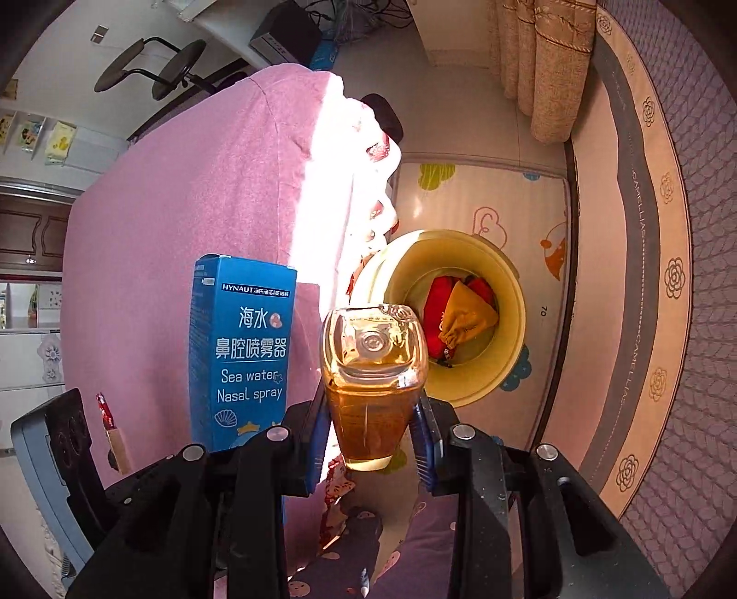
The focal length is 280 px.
Range to the spot at pixel <193, 175> (cm)? Reply in plain English.
=> The spot at pixel <193, 175> lies at roughly 27.3 centimeters from the camera.
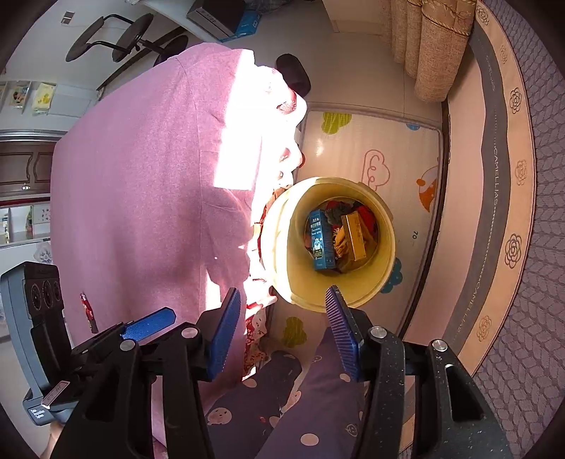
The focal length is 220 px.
Range to the spot at pixel <289, 123> (cm)? Reply in plain English.
=> The spot at pixel <289, 123> lies at roughly 52.1 centimeters from the camera.
